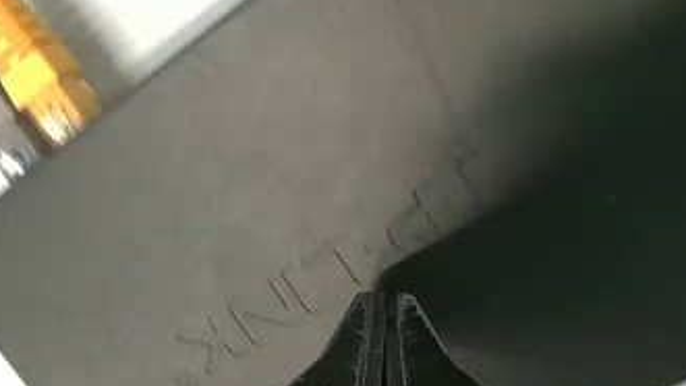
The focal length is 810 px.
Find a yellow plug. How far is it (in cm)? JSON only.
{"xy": [36, 67], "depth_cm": 15.9}
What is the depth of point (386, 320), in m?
0.131
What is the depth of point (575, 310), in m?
0.140
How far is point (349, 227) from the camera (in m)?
0.146
